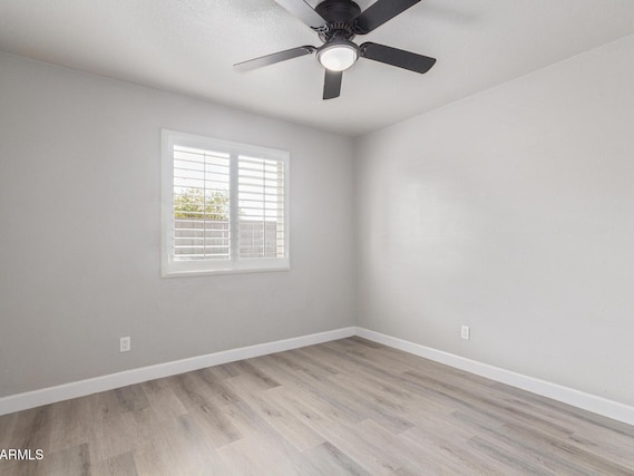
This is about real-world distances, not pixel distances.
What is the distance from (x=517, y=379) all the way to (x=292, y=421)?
1868mm

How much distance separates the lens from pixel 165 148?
10.2ft

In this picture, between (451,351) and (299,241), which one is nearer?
(451,351)

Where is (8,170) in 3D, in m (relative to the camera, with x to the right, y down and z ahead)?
(-2.18, -0.48, 2.48)

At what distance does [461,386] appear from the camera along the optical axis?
285cm

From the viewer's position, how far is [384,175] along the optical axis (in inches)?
160

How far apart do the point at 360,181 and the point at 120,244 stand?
275 centimetres

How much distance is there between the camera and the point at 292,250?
3920 millimetres

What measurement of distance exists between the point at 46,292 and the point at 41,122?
126 centimetres

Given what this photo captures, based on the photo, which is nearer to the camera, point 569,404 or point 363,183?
point 569,404

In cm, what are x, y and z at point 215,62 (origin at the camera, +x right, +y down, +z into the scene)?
(-75, -130, 260)

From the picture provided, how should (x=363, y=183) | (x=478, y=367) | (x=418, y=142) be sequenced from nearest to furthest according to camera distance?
(x=478, y=367) → (x=418, y=142) → (x=363, y=183)

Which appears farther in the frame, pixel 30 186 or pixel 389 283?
pixel 389 283

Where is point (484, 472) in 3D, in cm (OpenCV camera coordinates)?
(86, 120, 178)

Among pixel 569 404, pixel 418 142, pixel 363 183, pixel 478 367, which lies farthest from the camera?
pixel 363 183

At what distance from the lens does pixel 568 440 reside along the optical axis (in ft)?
6.72

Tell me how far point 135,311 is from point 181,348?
53cm

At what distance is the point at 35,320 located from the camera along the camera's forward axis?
2.57 metres

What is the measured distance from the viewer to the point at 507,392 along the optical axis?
2.71m

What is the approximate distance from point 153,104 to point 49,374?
2.29 metres

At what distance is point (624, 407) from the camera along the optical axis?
226cm

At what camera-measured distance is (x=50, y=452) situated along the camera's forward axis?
1.99m

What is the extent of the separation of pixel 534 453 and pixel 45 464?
8.75 ft
